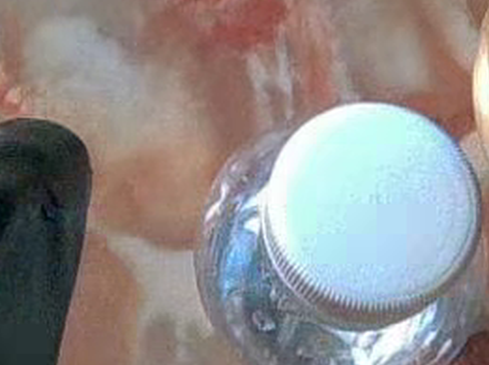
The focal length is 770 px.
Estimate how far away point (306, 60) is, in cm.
26.1
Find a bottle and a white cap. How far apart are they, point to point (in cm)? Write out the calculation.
Bottle: pixel (338, 259), depth ≈ 10.2 cm
White cap: pixel (371, 212), depth ≈ 10.4 cm
Offset across the image ≈ 0.8 cm
Depth offset = 10.4 − 10.2 = 0.2 cm
Distance = √(offset across the image² + depth offset²) = √(0.8² + 0.2²) = 0.8 cm
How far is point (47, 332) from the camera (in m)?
0.087
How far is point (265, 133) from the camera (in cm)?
25.2
